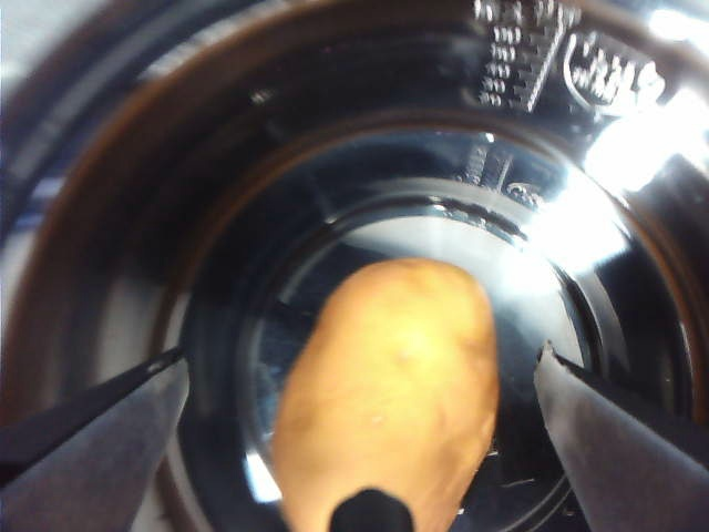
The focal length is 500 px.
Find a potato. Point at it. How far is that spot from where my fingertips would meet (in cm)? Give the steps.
Where the fingertips would meet: at (363, 360), depth ≈ 13.4 cm
Potato: at (388, 409), depth ≈ 12.0 cm
Forward = object depth - fingertip depth = 12.0 - 13.4 = -1.4 cm
Right of the fingertips ≈ 0.6 cm
Down from the fingertips ≈ 0.9 cm
Total distance = sqrt(forward^2 + right^2 + down^2) = sqrt((-1.4)^2 + 0.6^2 + 0.9^2) = 1.8 cm
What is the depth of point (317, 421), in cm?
12.4
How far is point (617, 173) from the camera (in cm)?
16.3
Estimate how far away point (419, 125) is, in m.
0.176
